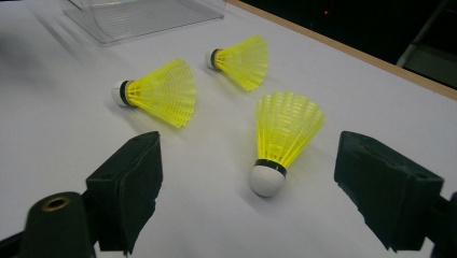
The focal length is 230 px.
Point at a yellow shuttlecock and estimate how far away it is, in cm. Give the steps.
Position in the image: (240, 60)
Endpoints: (233, 45), (249, 91)
Size in the image = √((249 - 233)² + (91 - 45)²) = 49 px
Physical size ≈ 6.0 cm
Distance from the camera = focal length · physical size / size in the image = 230 · 6.0 / 49 = 28.2 cm
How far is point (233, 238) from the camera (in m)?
0.163
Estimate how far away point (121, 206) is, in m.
0.062
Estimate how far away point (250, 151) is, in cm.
22.4
